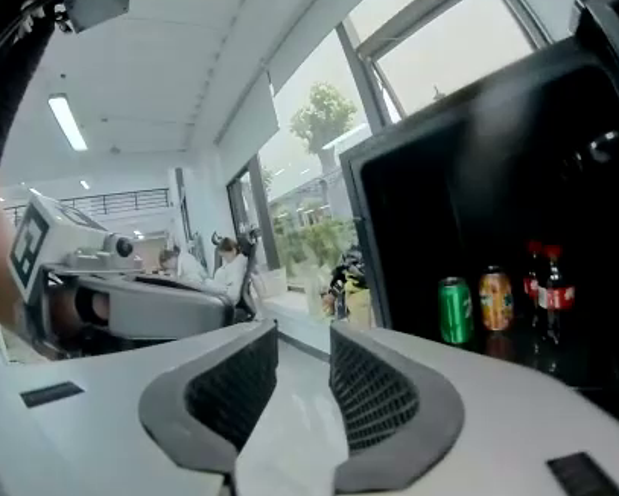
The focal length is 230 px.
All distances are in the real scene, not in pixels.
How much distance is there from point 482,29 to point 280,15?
144.9cm

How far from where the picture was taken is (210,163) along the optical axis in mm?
3027

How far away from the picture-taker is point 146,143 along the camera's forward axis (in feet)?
9.597

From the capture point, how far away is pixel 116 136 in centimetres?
242.6

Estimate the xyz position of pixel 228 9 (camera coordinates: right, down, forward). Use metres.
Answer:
(-0.682, -1.975, 1.237)

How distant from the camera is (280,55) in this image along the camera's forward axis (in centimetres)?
149.1

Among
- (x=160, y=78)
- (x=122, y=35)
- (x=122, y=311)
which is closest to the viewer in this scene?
(x=122, y=311)

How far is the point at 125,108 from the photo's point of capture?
6.553 ft

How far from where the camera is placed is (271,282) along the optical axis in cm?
234.7

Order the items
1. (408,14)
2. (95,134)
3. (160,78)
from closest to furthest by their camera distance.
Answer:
1. (408,14)
2. (160,78)
3. (95,134)

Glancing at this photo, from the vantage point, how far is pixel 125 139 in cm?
257.8

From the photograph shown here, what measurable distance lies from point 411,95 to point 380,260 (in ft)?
3.763

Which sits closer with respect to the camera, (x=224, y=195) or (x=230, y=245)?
(x=230, y=245)

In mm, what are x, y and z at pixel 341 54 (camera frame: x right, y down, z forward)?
(221, -1236, 1152)

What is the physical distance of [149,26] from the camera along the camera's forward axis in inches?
44.15

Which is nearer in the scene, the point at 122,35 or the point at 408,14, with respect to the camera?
the point at 408,14

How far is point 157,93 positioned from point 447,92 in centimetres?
292.0

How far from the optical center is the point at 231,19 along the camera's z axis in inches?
52.93

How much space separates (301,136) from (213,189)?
1889mm

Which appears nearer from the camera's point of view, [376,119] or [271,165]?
[376,119]

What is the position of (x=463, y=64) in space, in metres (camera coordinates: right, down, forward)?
(0.758, -0.840, 0.765)

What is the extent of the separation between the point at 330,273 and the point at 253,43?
2.023 metres

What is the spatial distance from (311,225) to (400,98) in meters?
1.195
